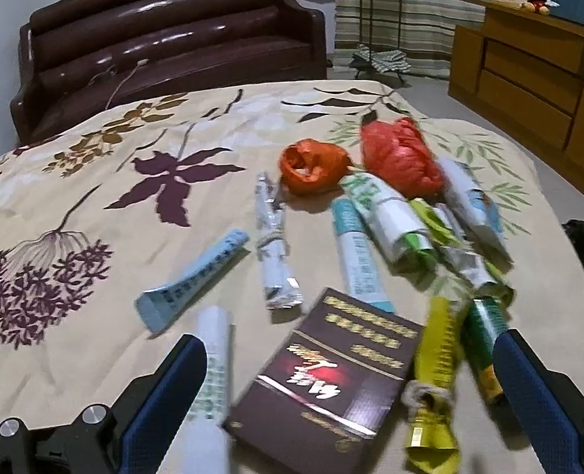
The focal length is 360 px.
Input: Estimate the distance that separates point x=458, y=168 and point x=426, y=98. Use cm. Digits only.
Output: 206.0
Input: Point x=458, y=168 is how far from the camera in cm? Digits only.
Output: 23.9
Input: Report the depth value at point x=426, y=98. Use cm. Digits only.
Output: 199.3
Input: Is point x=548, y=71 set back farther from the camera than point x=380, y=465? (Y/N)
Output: Y
